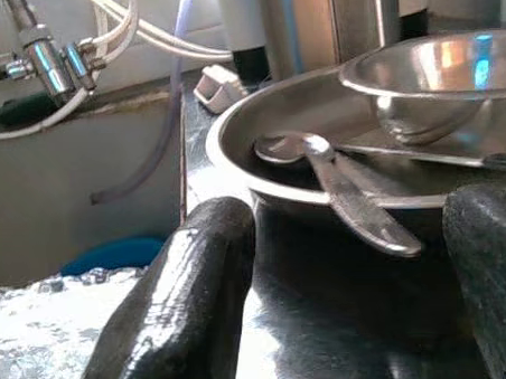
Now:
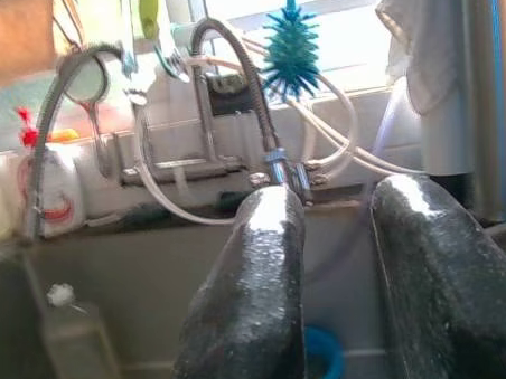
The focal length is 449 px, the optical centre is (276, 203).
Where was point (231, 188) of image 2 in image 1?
[14, 94]
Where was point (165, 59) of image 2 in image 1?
out of view
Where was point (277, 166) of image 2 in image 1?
[38, 48]
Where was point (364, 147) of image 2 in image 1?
[164, 29]
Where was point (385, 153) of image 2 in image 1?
[189, 36]
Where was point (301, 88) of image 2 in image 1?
out of view
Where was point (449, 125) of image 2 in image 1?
out of view
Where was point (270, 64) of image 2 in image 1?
out of view
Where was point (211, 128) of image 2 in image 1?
out of view
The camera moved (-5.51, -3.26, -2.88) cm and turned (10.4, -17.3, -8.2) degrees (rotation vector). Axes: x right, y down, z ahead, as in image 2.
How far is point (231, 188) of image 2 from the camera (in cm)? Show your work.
In image 1: (14, 94)
Lens distortion: small
With the camera's turn undone = (14, 94) rotated by (-10.4, 17.3, 8.2) degrees = (187, 163)
Disparity in x = 187 - 231 = -44 px
Pixels from centre = 187 - 276 = -89 px
Depth = (focal length · move right - pixels from centre · move ahead) / disparity = (449 · (-5.51) - (-89) · (-2.88)) / (-44) = (-2473.99 - 256.32) / (-44) = -2730.31 / (-44) = 62.1 cm
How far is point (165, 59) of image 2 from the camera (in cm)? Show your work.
In image 1: out of view, so can't triangulate
Depth ≈ 56.0 cm
